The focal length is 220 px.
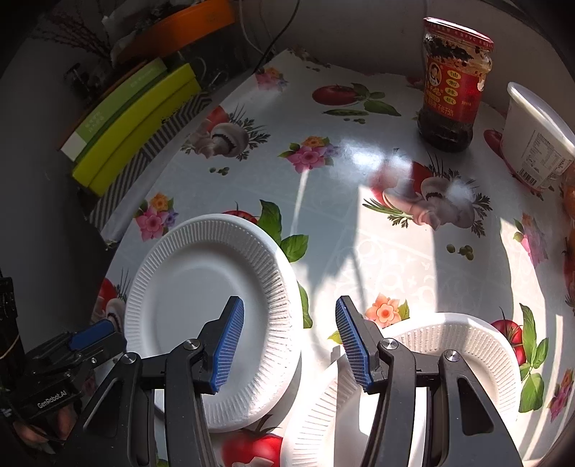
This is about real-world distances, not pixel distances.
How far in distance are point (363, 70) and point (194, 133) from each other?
0.30 meters

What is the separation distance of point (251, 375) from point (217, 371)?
81 mm

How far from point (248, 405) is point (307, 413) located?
39mm

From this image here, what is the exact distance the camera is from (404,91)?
23.2 cm

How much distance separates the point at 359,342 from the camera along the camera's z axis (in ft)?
0.24

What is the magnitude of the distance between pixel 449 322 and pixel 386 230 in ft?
0.27

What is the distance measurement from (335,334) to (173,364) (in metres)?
0.10

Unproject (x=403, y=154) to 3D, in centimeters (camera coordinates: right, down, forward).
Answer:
(11.3, -8.7, 18.1)

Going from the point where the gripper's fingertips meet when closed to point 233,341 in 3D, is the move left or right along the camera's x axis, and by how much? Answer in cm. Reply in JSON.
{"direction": "left", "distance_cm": 2.5}

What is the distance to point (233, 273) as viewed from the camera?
0.16 meters

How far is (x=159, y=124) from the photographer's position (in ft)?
0.97

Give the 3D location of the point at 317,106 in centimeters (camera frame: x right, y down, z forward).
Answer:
(4.0, -17.9, 24.8)

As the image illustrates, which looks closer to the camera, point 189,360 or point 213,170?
point 189,360

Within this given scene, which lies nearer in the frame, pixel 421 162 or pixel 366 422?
pixel 366 422

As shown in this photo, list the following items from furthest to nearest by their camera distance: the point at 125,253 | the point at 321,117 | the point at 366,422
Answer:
1. the point at 321,117
2. the point at 125,253
3. the point at 366,422

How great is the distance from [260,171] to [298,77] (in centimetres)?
21.1

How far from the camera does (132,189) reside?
0.30 metres

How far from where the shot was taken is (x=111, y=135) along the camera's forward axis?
0.23 meters

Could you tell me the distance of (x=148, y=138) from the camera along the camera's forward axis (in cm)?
29.2

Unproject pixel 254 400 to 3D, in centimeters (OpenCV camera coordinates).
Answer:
(-2.1, 10.1, 11.6)

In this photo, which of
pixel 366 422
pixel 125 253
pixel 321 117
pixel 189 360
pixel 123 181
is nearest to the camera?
pixel 189 360

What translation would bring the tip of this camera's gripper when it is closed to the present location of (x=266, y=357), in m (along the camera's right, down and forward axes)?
(-0.015, 0.039, 0.004)

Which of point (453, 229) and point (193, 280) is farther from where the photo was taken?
point (193, 280)

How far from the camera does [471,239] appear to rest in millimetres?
130

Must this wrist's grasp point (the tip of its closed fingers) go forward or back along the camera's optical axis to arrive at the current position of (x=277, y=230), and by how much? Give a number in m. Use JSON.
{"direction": "forward", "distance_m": 0.049}

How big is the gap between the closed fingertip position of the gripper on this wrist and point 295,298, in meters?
0.006

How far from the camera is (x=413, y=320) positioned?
112 mm
